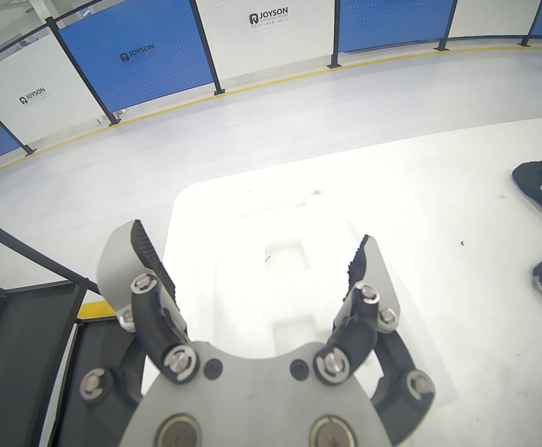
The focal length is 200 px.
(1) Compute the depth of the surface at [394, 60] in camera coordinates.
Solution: approximately 220.7 cm
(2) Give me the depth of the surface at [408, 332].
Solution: approximately 19.7 cm
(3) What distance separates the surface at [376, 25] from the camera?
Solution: approximately 206.3 cm
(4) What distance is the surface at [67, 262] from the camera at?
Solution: approximately 125.4 cm
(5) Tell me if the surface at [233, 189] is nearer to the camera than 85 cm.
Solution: yes
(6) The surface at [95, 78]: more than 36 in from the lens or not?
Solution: yes
